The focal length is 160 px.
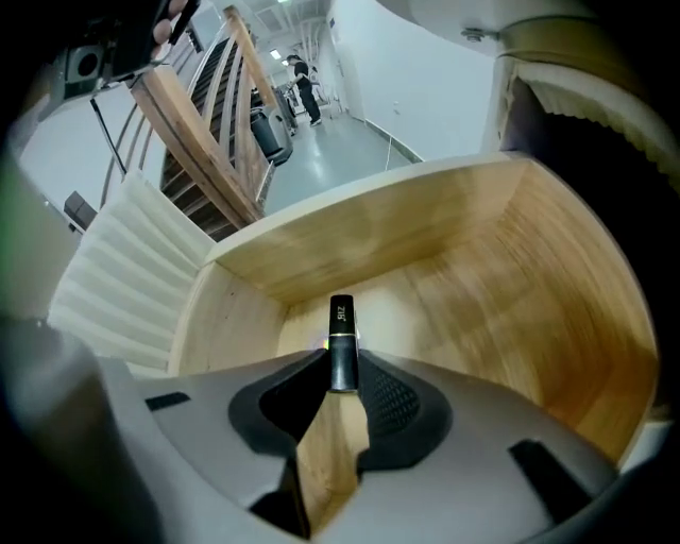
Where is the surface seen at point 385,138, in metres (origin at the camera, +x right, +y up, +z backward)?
(0.451, 1.545, -1.504)

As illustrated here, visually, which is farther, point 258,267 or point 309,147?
point 309,147

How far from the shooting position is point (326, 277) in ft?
0.465

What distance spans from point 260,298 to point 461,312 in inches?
7.31

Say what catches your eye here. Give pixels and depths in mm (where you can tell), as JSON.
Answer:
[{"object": "black makeup tube", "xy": [341, 332], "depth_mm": 110}, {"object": "wooden drawer", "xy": [498, 266]}]

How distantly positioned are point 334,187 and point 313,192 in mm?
168

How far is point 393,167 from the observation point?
1.177 m

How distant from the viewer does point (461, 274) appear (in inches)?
5.78

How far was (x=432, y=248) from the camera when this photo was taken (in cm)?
15.1

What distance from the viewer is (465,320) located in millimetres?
128

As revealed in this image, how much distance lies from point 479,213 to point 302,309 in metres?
0.203

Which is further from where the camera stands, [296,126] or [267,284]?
[296,126]

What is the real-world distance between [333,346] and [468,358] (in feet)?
0.396

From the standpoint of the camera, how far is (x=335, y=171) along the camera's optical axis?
131.1 centimetres

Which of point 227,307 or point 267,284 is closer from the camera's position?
point 227,307

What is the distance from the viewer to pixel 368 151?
1.413 metres

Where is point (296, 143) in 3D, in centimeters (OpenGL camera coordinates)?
(-73.6, 194.0, -197.9)

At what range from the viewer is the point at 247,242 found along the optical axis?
0.086 m
